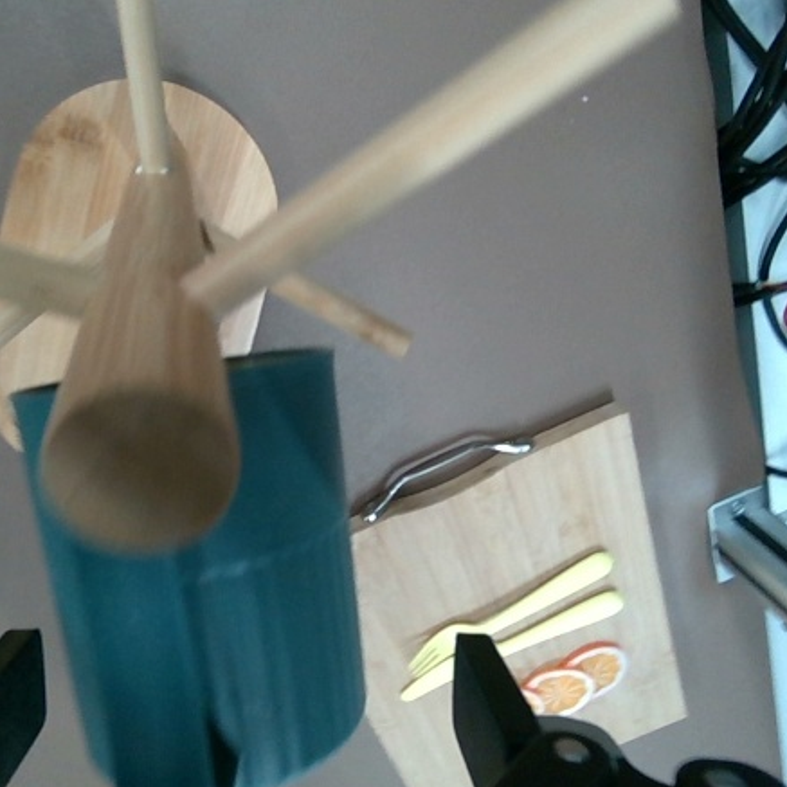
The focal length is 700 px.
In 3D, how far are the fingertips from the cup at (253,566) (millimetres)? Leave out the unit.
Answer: 52
